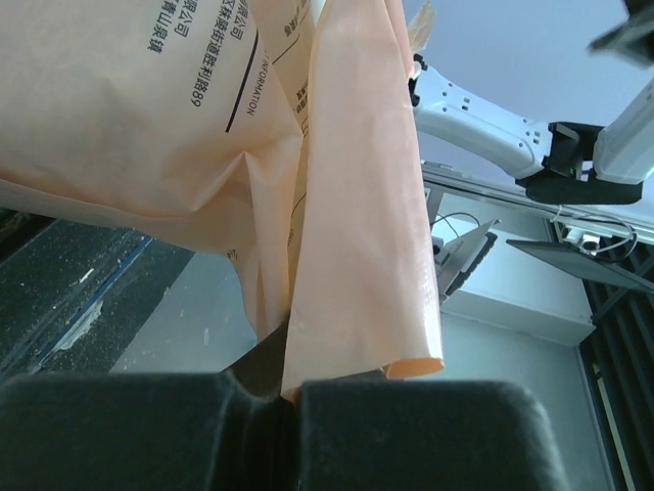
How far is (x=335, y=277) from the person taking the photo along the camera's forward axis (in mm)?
77

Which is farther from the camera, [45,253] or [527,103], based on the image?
[527,103]

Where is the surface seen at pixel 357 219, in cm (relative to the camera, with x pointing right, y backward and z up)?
(0.5, -7.6, 0.6)

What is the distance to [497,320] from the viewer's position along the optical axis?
3030 millimetres

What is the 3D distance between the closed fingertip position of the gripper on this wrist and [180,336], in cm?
26.8

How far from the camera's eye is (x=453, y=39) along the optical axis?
2.169 ft

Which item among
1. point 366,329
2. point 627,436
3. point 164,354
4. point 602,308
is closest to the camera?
point 366,329

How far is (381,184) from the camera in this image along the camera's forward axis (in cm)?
7.7

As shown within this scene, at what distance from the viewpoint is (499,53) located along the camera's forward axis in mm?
656

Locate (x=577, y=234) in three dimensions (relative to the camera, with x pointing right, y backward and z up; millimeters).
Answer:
(493, -788, 31)

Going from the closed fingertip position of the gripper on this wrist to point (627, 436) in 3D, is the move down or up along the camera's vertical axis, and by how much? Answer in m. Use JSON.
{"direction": "down", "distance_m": 1.056}

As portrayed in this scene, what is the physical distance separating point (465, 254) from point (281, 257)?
71.5cm

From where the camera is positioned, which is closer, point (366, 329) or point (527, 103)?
point (366, 329)

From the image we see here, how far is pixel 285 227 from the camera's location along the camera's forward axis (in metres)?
0.10

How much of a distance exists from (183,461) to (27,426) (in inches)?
0.51

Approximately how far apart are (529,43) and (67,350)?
731mm

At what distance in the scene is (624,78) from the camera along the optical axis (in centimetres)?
62.7

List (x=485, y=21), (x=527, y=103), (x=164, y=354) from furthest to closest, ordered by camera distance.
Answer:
(x=527, y=103) > (x=485, y=21) > (x=164, y=354)

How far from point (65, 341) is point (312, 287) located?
0.647ft

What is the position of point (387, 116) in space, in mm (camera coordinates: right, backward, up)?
(12, -84, 28)

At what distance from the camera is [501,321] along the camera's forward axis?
119.40 inches

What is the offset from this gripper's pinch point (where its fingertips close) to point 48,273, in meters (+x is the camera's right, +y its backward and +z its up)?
(-0.130, -0.043, 0.008)

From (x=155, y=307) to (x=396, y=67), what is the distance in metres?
0.28

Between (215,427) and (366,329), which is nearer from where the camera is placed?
(215,427)

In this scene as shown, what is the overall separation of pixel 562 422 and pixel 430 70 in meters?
2.84

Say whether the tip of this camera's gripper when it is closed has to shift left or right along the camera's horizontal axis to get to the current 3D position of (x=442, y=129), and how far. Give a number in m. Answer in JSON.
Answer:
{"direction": "right", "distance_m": 0.145}

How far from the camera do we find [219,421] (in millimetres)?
38
